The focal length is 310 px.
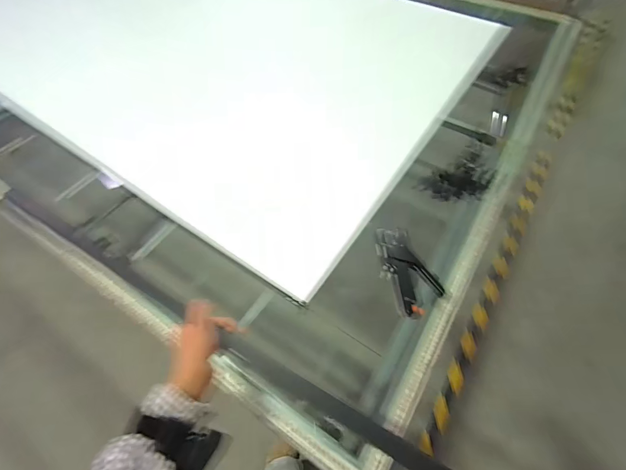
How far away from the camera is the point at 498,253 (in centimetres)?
143.3

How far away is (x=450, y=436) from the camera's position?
1.120 metres

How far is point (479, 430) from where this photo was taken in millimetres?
1105

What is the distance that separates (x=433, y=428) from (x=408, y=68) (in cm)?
147.2

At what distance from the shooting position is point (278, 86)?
164.1 centimetres

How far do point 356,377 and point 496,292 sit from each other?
0.757m

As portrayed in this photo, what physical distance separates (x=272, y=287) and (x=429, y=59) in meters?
1.216

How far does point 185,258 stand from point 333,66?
1227mm

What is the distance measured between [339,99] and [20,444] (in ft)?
6.706

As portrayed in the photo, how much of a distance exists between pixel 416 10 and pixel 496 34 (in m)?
0.388

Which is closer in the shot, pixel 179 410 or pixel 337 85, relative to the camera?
pixel 179 410

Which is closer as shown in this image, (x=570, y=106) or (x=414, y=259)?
(x=414, y=259)

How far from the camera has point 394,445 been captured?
383 millimetres

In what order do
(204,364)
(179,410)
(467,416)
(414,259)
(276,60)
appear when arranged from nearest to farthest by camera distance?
(179,410) < (204,364) < (414,259) < (467,416) < (276,60)

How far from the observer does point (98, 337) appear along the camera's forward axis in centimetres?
143.6

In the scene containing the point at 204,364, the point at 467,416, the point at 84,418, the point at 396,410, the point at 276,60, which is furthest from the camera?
the point at 276,60

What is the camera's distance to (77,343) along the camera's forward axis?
140.5 centimetres

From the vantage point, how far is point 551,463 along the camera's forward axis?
1.006m

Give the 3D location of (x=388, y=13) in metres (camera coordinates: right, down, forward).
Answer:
(0.329, -0.963, 1.329)

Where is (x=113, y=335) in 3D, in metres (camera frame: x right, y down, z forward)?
(-0.963, 0.484, 1.474)

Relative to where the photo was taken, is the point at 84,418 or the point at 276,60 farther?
the point at 276,60

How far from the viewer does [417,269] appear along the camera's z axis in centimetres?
59.0

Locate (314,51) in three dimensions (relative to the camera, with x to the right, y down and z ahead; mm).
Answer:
(10, -936, 1562)
